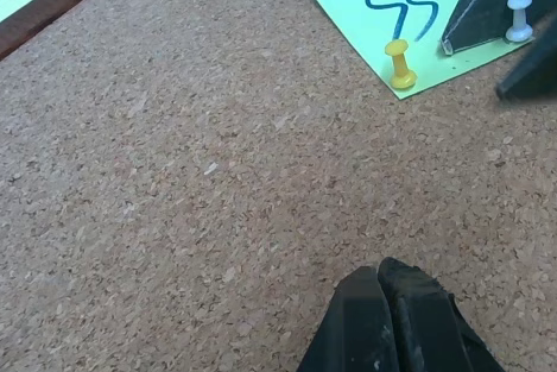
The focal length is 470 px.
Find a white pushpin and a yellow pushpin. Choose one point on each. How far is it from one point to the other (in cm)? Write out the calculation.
White pushpin: at (520, 32), depth ~ 14.7 cm
Yellow pushpin: at (404, 77), depth ~ 14.0 cm
Gap in the image plane ~ 4.2 cm
Depth gap = 14.7 - 14.0 = 0.7 cm
Total distance = sqrt(gap in the image plane**2 + depth gap**2) = sqrt(4.2**2 + 0.7**2) = 4.3 cm
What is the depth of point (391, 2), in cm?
17.0
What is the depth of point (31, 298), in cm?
11.2
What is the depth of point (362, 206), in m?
0.119
